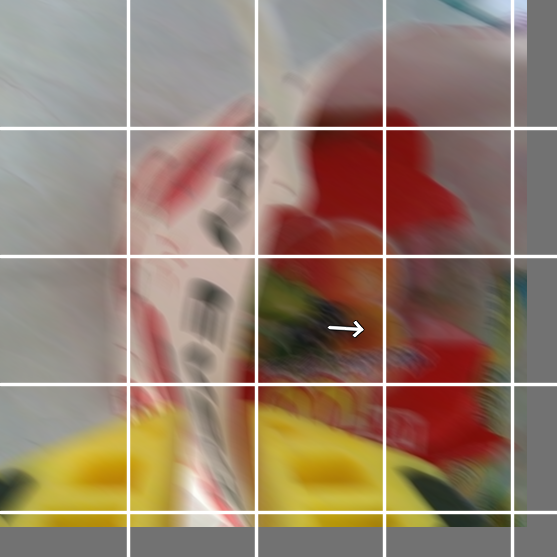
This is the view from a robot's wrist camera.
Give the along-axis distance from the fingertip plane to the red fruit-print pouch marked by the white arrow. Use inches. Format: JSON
{"result_in": 3.2}
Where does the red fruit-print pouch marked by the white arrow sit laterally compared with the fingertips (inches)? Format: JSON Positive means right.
{"right_in": 2.4}
